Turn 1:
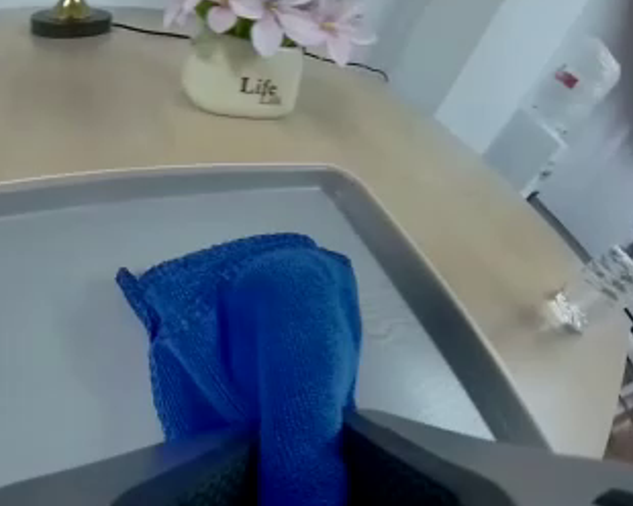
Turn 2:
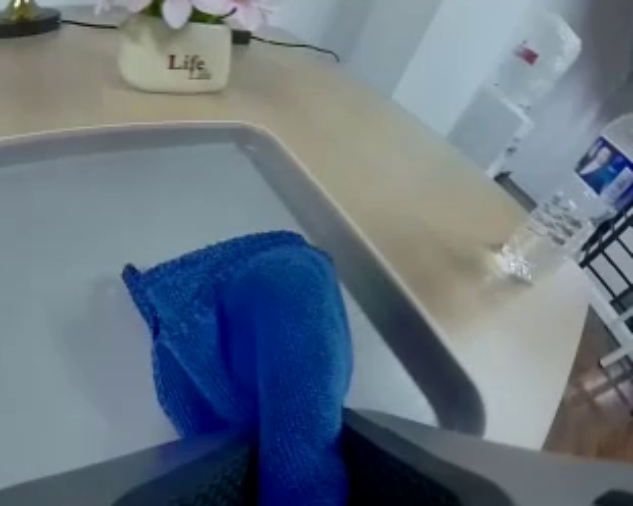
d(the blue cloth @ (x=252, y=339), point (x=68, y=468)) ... 0.080 m
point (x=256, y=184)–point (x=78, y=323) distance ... 0.141 m
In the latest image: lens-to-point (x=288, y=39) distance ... 0.702 m
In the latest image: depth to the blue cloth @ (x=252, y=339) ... 0.097 m
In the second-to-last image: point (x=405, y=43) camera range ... 0.954 m
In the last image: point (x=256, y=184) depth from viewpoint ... 0.209 m
